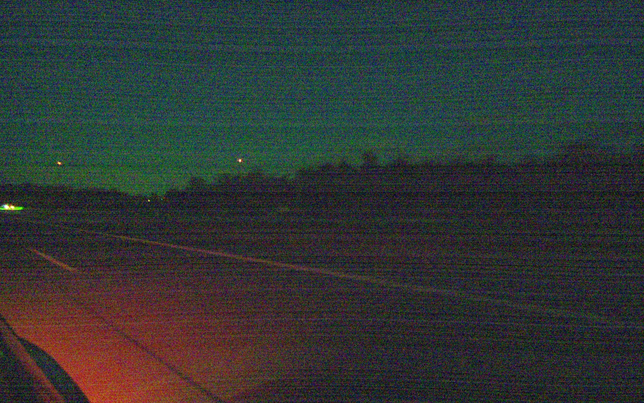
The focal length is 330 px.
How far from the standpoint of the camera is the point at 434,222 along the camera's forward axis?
86.8 feet

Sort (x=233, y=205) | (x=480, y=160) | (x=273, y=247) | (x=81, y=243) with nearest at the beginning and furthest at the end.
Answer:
(x=273, y=247)
(x=81, y=243)
(x=233, y=205)
(x=480, y=160)

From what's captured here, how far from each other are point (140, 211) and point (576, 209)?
255ft

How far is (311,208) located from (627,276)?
36505 mm

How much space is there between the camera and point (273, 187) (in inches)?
1968

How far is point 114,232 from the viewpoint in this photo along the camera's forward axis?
1969 centimetres

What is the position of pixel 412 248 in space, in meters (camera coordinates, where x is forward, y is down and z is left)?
(8.33, 1.16, -2.39)

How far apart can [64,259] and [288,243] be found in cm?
660

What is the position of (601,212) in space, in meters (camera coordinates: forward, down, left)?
(21.91, 0.75, -18.61)

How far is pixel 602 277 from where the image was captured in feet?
19.2

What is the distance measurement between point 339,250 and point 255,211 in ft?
137

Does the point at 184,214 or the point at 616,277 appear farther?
the point at 184,214

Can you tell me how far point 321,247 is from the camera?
10.3 meters

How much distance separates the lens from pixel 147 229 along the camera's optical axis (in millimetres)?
19409

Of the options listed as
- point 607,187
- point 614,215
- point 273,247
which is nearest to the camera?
point 273,247

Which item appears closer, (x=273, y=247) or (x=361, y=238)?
(x=361, y=238)

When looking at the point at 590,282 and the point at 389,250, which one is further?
the point at 389,250

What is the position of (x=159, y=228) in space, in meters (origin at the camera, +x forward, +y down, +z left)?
(18.49, 1.49, 8.69)

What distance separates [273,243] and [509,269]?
24.2ft

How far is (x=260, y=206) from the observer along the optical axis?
47104mm

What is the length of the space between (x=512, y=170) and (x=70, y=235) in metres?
66.4

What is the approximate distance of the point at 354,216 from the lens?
120ft

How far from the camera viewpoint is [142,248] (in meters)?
12.0
